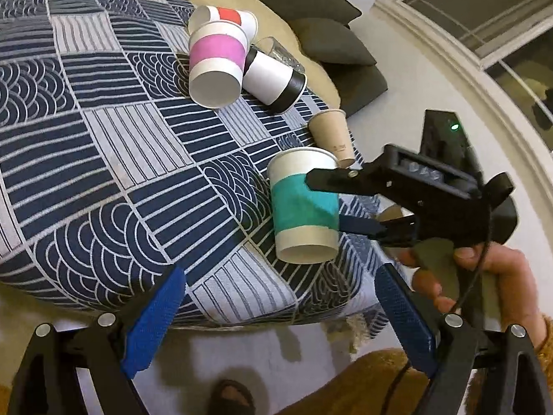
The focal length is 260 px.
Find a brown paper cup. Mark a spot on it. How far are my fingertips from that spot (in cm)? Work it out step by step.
Where the fingertips would meet: at (281, 265), depth ~ 13.1 cm
Brown paper cup: at (327, 126), depth ~ 40.2 cm
Ahead = object depth - fingertip depth = 40.2 - 13.1 = 27.1 cm
Right of the fingertips ~ 7.4 cm
Down from the fingertips ~ -15.0 cm
Straight-line distance = sqrt(ahead**2 + right**2 + down**2) = sqrt(27.1**2 + 7.4**2 + (-15.0)**2) = 31.8 cm
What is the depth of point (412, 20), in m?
0.97
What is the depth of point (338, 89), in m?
1.07
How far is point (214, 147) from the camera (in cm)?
23.8
